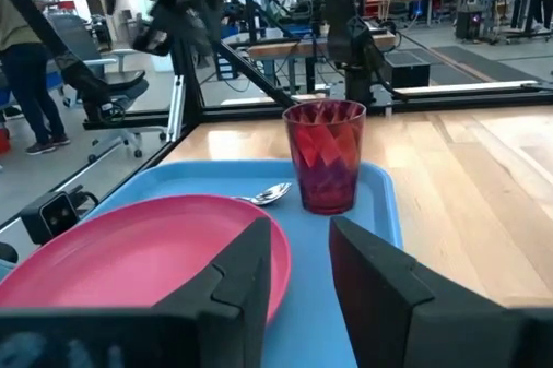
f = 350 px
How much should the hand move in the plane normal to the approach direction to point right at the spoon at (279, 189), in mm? 3 millimeters left / 122 millimeters down
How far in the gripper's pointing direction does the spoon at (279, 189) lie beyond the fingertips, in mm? ~314 millimeters
